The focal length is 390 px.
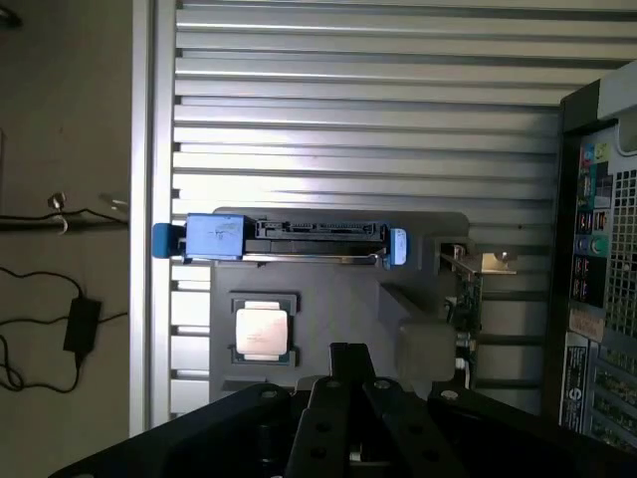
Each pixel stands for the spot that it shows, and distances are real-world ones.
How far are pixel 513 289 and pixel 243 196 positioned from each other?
24.7 cm

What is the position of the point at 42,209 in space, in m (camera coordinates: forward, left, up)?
(1.201, 0.853, 0.105)

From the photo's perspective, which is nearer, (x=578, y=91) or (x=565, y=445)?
(x=565, y=445)

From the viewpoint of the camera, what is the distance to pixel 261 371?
334 mm

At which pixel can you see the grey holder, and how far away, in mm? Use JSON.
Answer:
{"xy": [339, 300], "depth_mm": 331}

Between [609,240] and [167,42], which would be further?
[167,42]

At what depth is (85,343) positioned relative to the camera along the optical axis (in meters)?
1.203

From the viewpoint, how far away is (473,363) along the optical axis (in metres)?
0.258

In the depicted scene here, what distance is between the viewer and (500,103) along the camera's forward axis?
0.331 meters

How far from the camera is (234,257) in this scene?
17.8cm

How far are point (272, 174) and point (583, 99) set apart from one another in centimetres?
24.7

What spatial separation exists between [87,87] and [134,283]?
112.6 centimetres

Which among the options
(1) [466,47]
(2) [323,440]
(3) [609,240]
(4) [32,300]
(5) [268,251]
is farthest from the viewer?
(4) [32,300]

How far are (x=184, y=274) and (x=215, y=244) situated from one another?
18.2 centimetres

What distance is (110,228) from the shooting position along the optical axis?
3.914 feet

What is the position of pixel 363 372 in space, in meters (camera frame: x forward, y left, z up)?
(0.126, -0.015, -0.042)

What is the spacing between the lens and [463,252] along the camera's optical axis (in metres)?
0.275

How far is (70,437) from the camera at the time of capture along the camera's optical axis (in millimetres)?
1236
